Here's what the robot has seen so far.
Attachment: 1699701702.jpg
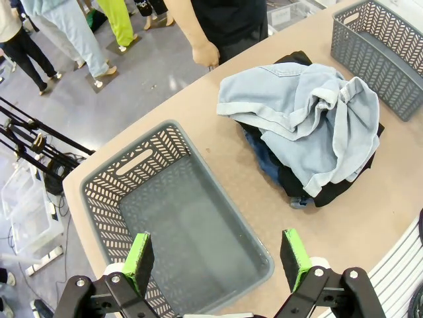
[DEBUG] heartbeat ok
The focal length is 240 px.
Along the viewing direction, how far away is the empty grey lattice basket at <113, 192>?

Approximately 47.5 centimeters.

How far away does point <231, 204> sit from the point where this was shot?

Approximately 33.4 centimeters.

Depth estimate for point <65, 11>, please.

Approximately 123.8 centimeters.

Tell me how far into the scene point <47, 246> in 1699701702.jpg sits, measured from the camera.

Approximately 146.4 centimeters.

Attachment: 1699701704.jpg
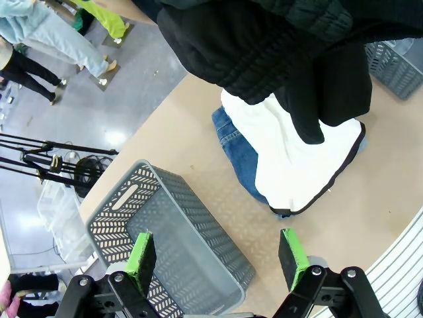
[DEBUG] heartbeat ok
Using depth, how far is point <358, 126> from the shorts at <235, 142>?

Approximately 23.3 centimeters.

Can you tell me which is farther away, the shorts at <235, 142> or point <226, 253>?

The shorts at <235, 142>.

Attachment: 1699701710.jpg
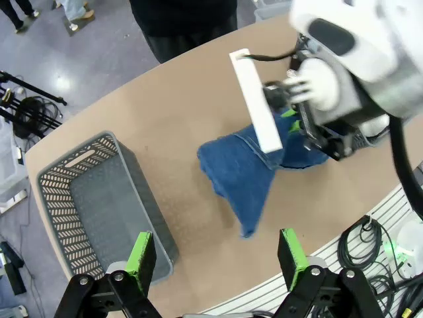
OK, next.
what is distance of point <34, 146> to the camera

Approximately 57.5 centimeters.

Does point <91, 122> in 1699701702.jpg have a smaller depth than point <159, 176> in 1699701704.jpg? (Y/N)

N.

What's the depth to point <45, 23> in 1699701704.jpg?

Approximately 119.1 centimeters.

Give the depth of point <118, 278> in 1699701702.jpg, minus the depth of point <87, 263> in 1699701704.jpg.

-159.9 centimeters.

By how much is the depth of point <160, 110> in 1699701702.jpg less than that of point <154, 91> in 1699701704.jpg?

116.5 centimeters.

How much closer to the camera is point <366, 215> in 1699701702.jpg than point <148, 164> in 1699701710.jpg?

16.1 centimeters.

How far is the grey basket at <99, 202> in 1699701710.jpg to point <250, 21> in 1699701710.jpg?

Approximately 166.1 centimeters.

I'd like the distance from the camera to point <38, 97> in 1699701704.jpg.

Approximately 263.7 centimeters.

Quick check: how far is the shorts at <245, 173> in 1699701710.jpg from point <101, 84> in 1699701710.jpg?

Approximately 161.8 centimeters.

